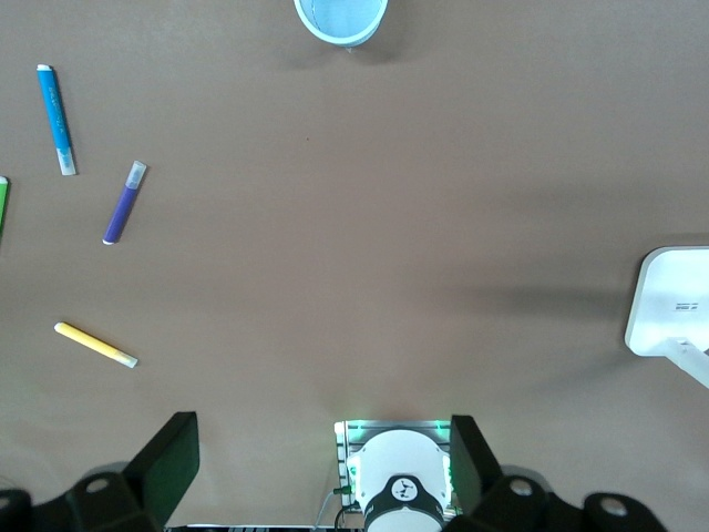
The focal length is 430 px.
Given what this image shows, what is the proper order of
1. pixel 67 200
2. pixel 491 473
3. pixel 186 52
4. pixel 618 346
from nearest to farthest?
pixel 491 473, pixel 186 52, pixel 67 200, pixel 618 346

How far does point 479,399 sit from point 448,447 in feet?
0.342

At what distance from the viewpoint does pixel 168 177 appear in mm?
575

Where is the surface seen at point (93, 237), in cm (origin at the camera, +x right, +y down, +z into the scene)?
(-38.1, -4.3, 61.5)

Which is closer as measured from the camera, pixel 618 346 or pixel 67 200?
pixel 67 200

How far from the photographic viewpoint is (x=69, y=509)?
0.099m

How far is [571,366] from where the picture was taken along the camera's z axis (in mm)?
663

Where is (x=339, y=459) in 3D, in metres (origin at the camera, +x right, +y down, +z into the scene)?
(-0.032, 0.341, 0.761)

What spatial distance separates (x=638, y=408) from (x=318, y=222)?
595 millimetres

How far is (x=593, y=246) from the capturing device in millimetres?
585

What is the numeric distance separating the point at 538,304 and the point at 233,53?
0.529 m

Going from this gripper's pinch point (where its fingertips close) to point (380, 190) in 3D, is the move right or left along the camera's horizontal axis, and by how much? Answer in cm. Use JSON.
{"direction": "right", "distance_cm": 4.1}

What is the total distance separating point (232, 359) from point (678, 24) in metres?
0.732

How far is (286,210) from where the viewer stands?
0.586 metres

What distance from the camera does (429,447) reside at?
2.294ft

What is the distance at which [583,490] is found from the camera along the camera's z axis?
0.764m

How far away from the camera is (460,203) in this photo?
57.0 centimetres

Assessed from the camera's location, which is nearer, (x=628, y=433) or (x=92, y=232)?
(x=92, y=232)

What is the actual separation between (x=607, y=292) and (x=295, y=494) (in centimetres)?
64.6

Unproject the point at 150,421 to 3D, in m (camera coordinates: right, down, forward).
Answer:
(-0.364, 0.270, 0.746)

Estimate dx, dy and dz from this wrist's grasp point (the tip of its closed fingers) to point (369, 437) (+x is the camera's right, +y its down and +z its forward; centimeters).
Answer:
(3.2, 23.3, 57.5)

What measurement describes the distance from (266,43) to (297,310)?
1.181 feet

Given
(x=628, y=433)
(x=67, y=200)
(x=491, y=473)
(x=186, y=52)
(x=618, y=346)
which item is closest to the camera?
(x=491, y=473)

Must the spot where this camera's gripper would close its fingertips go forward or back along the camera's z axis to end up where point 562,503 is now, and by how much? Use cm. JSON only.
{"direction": "back", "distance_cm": 5.7}

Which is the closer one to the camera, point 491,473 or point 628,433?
point 491,473

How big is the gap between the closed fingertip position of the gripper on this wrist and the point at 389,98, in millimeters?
451

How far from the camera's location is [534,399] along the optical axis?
0.690 m
